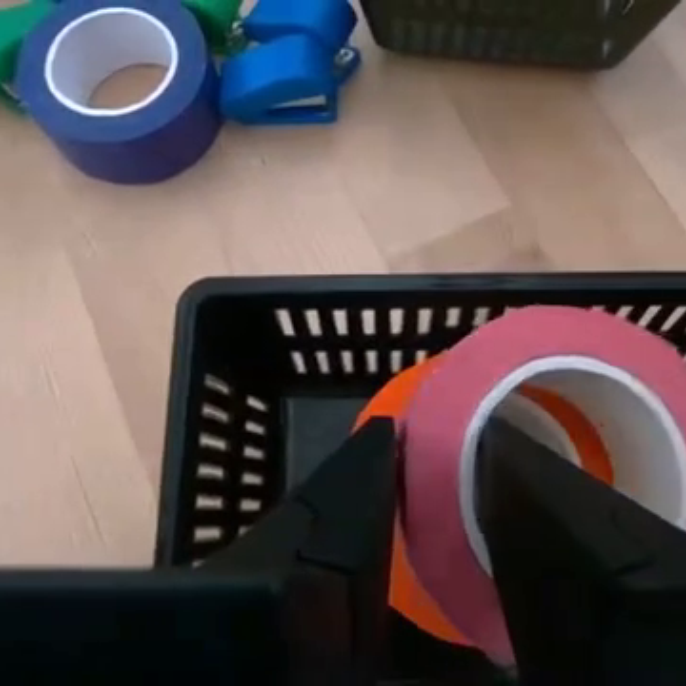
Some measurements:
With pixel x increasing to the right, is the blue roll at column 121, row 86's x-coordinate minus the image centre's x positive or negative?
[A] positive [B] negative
[B]
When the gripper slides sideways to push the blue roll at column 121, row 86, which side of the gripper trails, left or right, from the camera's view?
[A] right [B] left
[A]
